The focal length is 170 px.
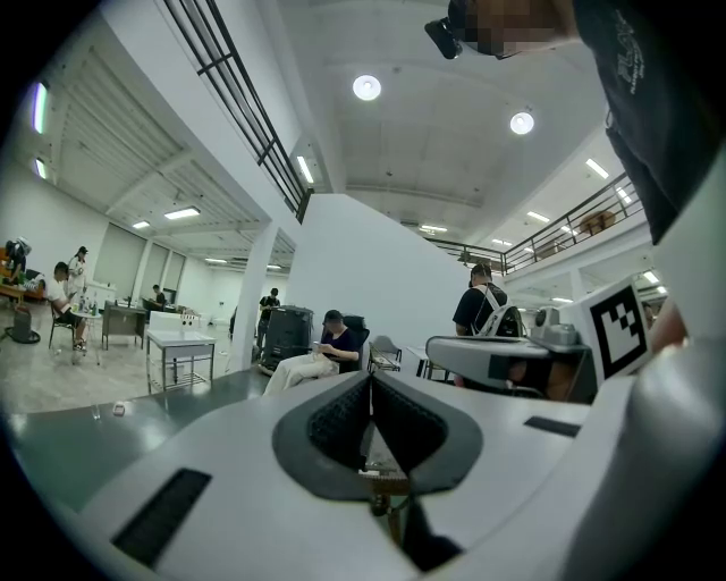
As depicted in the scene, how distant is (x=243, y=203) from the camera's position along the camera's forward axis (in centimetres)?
191.7

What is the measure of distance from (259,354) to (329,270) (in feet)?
7.295

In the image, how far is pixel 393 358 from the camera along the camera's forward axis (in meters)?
2.697

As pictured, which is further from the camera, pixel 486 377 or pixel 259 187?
pixel 259 187

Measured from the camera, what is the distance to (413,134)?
3.679 m

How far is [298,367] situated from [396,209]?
712.0cm

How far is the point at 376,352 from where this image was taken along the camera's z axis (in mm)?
2370

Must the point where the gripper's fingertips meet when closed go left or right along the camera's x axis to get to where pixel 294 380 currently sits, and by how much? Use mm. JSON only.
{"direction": "left", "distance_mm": 581}

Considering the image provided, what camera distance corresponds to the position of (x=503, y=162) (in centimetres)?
362.3

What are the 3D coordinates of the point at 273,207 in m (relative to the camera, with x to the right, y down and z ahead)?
(-1.385, -1.248, 2.271)

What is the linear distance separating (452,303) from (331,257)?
2427 millimetres

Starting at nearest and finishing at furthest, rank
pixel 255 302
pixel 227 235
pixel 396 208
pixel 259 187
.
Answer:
pixel 259 187 < pixel 255 302 < pixel 227 235 < pixel 396 208

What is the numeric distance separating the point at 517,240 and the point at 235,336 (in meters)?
10.120

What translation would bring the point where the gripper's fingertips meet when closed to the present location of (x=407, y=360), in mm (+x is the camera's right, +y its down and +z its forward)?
(732, 1193, 2729)

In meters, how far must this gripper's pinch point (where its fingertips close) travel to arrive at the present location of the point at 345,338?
1.647

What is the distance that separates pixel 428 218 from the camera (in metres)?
7.142

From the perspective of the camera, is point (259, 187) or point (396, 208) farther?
point (396, 208)

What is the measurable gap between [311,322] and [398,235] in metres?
2.258

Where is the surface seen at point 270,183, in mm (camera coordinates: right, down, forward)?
(-1361, -1525, 2046)

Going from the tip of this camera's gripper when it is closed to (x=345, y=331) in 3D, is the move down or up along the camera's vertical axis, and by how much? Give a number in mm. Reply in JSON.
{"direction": "down", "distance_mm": 384}

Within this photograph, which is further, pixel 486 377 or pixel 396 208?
pixel 396 208

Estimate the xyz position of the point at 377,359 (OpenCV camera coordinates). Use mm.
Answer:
(158, 954, 2241)

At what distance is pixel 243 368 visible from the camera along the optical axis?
2.006 metres

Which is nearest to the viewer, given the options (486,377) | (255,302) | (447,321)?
(486,377)

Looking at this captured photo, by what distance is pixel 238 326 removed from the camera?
6.761 ft

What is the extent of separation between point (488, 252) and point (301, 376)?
615.9 cm

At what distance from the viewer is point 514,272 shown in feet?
12.686
